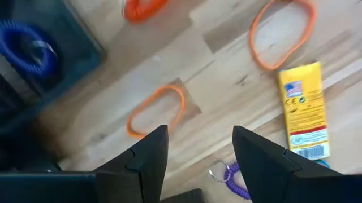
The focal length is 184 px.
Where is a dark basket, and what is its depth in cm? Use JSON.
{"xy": [68, 63], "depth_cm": 18.6}
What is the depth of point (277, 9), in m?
0.165
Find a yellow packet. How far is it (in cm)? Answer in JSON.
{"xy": [304, 109], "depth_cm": 16.8}
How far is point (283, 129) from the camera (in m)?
0.188
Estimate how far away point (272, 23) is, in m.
0.168
